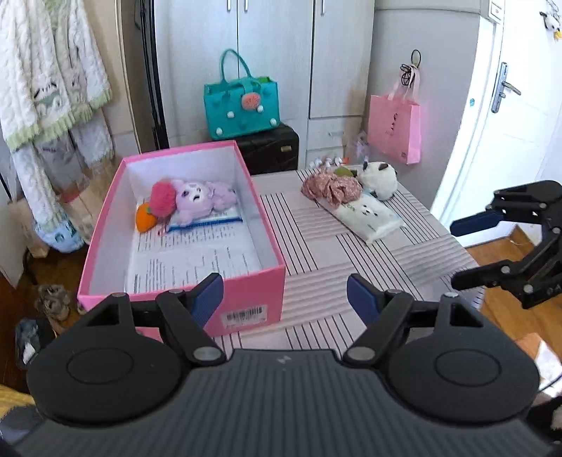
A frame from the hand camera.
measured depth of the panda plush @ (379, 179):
467 millimeters
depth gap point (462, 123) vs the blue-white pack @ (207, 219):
342 millimeters
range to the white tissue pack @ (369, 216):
431 millimeters
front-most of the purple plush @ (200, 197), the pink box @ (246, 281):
the pink box
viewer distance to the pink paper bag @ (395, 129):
1037 millimeters
